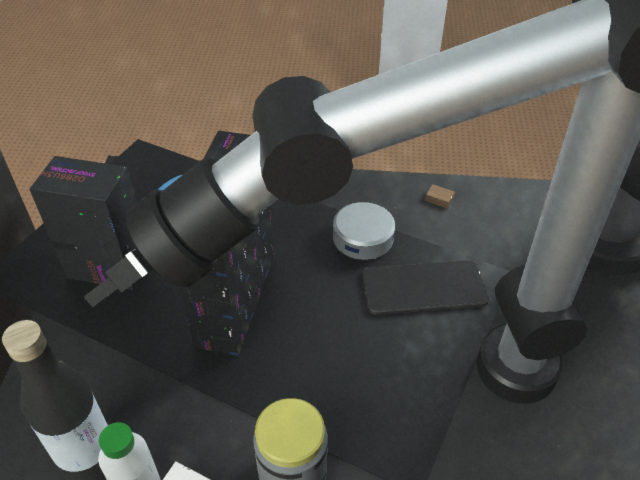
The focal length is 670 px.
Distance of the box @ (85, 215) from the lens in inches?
30.9 inches
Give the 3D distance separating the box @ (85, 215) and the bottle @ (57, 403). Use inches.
10.4 inches
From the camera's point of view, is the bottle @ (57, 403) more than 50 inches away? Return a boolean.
false
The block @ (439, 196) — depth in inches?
38.7 inches
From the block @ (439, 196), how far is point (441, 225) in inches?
1.9 inches
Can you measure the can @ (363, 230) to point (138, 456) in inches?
16.4 inches
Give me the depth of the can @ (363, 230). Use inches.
35.5 inches
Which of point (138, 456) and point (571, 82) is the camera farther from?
point (138, 456)
